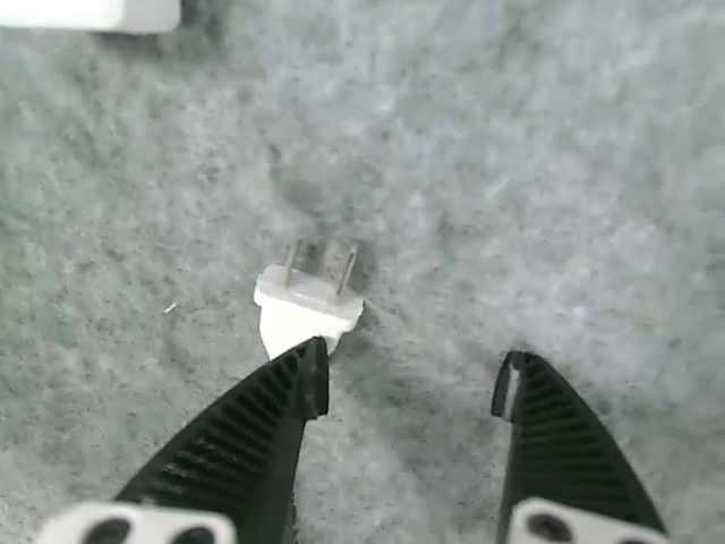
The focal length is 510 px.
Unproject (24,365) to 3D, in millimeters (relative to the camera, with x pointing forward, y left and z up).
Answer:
(159, 108, -29)

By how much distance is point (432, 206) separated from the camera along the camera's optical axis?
105 millimetres

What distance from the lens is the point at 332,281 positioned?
119 mm

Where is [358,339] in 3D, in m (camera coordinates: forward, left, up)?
(0.125, 0.004, -0.016)

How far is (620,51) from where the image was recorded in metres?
0.086

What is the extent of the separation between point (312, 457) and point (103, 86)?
10.8cm

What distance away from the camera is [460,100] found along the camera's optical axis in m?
0.095

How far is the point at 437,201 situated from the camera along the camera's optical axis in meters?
0.105

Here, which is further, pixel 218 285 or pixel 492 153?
pixel 218 285

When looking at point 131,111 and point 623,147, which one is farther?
point 131,111

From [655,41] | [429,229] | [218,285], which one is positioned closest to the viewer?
[655,41]

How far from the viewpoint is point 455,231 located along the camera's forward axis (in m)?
0.107

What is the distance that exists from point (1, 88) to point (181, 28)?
51 millimetres

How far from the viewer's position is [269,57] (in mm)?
100

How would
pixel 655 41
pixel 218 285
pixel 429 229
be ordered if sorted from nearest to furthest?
pixel 655 41, pixel 429 229, pixel 218 285

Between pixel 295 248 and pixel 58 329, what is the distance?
8.2cm

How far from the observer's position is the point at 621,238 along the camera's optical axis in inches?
3.91

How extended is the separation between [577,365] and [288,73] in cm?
8.7

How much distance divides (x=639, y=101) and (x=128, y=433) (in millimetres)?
165

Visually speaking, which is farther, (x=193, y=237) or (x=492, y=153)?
(x=193, y=237)

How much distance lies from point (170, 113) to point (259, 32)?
28mm

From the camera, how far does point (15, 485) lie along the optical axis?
0.627 feet

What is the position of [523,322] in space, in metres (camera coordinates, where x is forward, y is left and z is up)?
(0.112, -0.033, -0.011)
